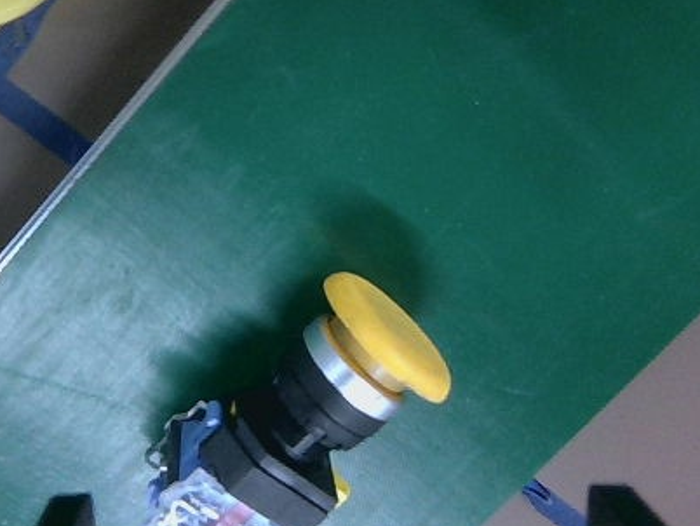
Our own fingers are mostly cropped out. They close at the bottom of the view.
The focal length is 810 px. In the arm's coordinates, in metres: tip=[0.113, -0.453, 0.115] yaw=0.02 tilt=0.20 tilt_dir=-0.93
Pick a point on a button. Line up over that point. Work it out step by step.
Button: at (298, 424)
Where the gripper would land: (308, 422)
Gap right in the picture ≈ -0.003 m
Gap up in the picture ≈ -0.002 m
Picture right, in the arm's axes = (cos(yaw), sin(yaw)) = (cos(0.02), sin(0.02)) = (1.000, 0.020)
Picture up, in the arm's axes = (-sin(yaw), cos(yaw)) = (-0.020, 1.000)
Move = gap right × picture right + gap up × picture up = -0.003 × (1.000, 0.020) + (-0.002) × (-0.020, 1.000) = (-0.003, -0.002) m
New position = tip + move = (0.113, -0.453) + (-0.003, -0.002) = (0.110, -0.455) m
Distance to move = √((-0.003)² + (-0.002)²) = 0.004 m
Lined up before the move (within 0.02 m)? 0.004 < 0.02, so yes
